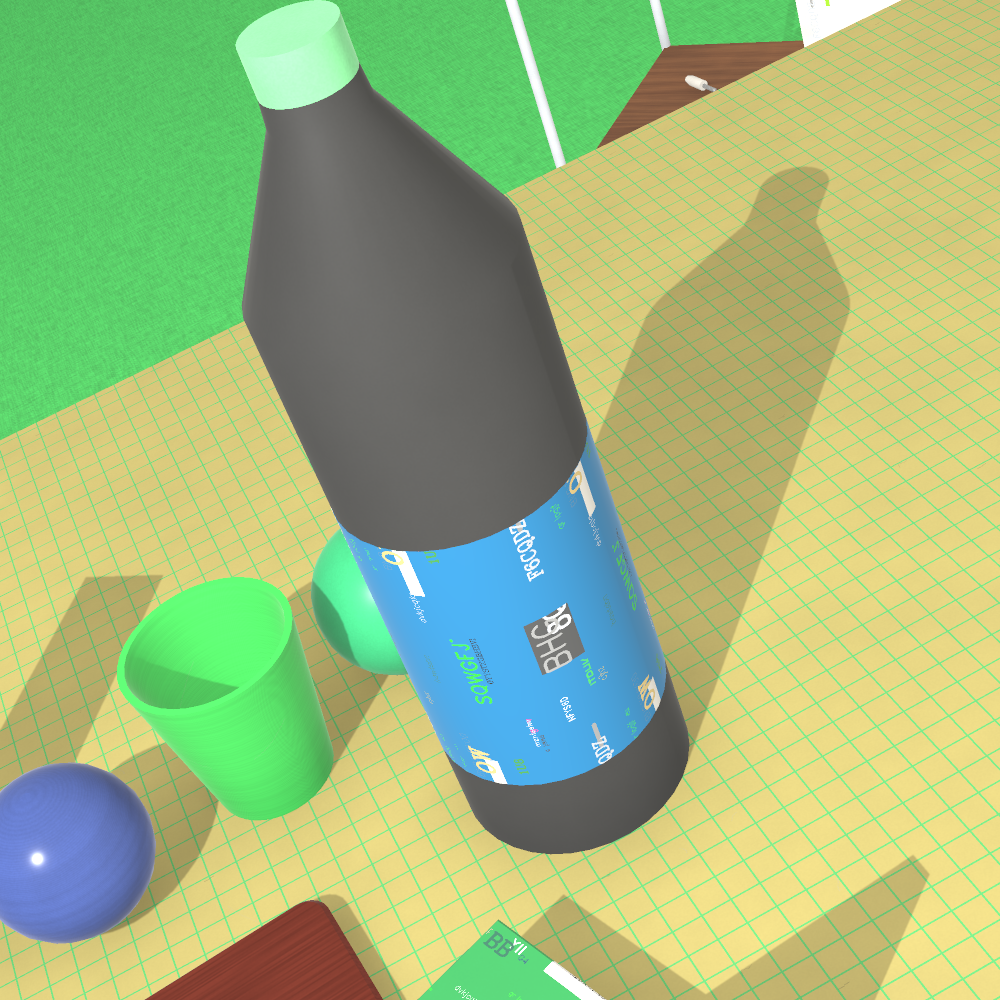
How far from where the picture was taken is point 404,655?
60.3cm

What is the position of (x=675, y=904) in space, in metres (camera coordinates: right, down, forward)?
(0.061, 0.140, 0.615)

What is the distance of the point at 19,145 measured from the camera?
3349mm

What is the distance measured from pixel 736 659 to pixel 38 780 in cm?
26.7

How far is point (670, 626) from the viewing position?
2.345 ft

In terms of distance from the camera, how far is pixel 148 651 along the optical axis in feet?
2.262

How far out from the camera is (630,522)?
0.768 metres

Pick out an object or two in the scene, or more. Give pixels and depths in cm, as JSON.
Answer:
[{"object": "cup", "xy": [248, 728], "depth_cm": 65.7}]

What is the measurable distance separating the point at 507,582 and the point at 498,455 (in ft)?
0.157

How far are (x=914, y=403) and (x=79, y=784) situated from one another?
384mm

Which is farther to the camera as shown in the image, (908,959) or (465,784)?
(465,784)

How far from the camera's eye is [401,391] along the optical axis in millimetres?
507

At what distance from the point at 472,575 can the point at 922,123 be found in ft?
1.633

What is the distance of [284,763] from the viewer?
2.228ft

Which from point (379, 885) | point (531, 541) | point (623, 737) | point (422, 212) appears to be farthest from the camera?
point (379, 885)

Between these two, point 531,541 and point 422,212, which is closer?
point 422,212

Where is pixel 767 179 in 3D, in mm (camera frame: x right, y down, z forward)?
(141, -169, 938)

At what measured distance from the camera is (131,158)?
10.404 ft
